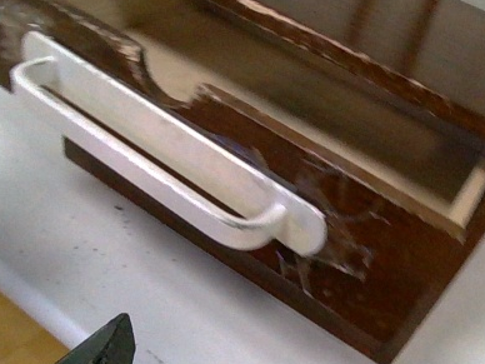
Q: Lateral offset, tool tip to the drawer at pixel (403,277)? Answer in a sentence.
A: It's 44 mm right.
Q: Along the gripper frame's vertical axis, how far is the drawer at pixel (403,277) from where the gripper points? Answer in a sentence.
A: Move the gripper 69 mm down.
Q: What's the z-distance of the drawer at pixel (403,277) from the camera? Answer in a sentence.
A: It's roughly 227 mm from the lens.
